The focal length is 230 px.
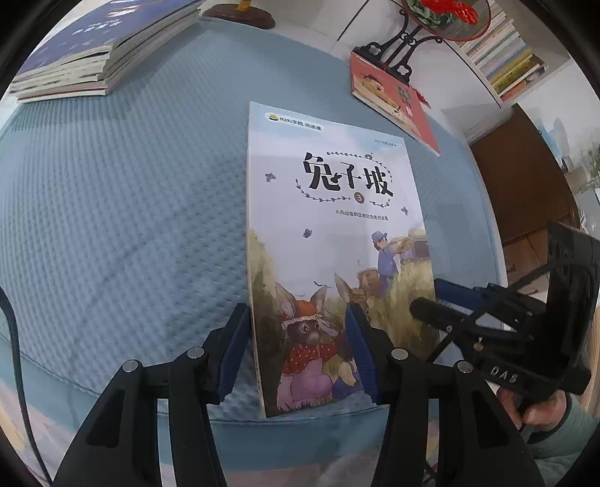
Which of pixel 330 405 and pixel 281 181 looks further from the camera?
pixel 281 181

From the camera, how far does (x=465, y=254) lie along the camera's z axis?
250 millimetres

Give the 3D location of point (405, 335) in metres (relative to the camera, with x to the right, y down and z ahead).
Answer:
(0.088, 0.070, 0.166)

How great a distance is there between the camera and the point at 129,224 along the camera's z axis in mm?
108

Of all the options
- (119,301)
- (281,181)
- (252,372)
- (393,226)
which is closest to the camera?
(119,301)

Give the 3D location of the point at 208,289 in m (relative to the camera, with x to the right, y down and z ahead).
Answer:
(-0.049, 0.022, 0.120)

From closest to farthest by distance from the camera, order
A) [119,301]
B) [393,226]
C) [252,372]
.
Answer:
1. [119,301]
2. [252,372]
3. [393,226]

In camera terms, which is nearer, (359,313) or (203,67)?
(359,313)

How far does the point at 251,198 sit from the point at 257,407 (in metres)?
0.130

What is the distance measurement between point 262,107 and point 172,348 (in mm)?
194

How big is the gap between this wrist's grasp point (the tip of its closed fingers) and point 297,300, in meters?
0.010

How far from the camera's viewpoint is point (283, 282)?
0.458 feet

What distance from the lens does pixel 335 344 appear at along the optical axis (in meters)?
0.142

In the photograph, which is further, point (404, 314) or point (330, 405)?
point (404, 314)

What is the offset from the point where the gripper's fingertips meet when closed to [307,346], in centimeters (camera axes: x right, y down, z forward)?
(0.6, 2.5, 0.4)

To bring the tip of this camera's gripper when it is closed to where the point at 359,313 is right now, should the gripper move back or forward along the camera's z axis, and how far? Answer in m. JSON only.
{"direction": "back", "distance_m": 0.024}

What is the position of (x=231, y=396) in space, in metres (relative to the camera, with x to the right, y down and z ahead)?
(-0.037, 0.082, 0.107)

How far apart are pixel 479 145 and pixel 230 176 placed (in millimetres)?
763

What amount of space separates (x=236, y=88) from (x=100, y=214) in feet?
0.514

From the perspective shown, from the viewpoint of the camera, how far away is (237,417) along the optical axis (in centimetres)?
10.4

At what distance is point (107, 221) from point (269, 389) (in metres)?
0.139

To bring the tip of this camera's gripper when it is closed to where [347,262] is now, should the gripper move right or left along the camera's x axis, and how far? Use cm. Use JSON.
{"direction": "right", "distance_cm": 3.6}

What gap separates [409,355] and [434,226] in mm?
201

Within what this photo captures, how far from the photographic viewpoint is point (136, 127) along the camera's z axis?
12.1cm

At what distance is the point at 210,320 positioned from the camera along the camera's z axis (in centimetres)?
11.6

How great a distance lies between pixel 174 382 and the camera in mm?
58

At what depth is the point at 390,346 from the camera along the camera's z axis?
8.2 centimetres
